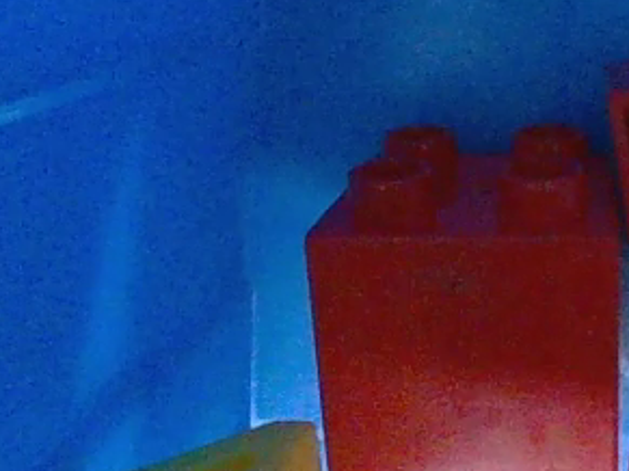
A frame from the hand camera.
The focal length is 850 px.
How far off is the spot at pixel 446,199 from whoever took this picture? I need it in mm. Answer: 95 millimetres
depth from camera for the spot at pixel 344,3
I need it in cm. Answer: 10.8 centimetres
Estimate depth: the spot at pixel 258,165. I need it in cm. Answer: 11.9 centimetres
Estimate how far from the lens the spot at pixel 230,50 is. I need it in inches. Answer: 4.2 inches
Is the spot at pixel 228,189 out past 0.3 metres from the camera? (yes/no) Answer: no
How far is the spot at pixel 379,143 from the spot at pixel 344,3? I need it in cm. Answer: 1.9 centimetres
